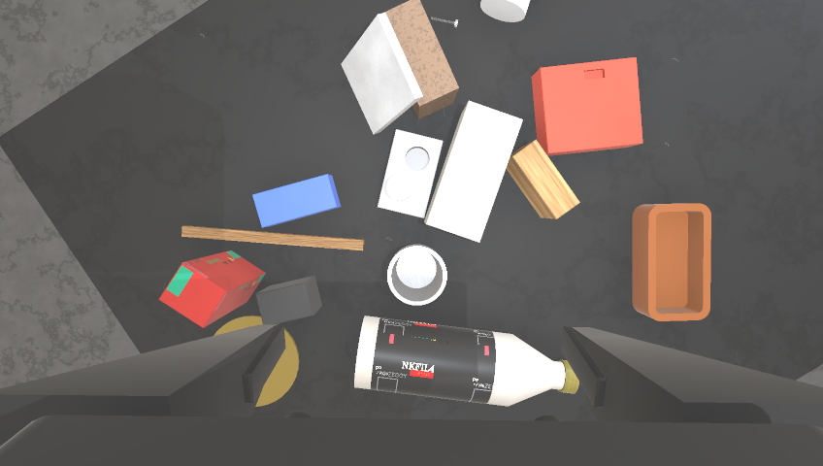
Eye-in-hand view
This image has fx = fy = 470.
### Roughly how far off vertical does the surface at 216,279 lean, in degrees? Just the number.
1

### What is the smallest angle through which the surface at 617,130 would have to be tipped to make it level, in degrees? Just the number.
0

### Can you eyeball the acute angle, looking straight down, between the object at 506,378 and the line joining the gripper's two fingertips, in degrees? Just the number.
7

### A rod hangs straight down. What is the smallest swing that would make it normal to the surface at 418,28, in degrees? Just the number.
0

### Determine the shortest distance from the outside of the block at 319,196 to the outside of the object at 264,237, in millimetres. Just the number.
6

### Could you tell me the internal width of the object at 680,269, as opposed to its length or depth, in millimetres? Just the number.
45

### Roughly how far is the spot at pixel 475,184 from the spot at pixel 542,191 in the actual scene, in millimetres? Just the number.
62

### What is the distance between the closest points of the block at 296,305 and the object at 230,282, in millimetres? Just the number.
10

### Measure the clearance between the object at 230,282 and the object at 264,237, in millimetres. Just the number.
11

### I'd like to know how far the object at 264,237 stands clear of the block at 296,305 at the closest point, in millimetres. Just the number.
30

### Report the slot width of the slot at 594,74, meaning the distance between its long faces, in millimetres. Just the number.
9

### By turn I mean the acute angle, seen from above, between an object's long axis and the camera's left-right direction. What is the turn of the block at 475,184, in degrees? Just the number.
71

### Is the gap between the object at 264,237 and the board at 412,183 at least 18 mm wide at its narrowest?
Yes.

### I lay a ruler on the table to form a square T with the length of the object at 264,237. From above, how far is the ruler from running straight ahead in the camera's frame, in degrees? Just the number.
4

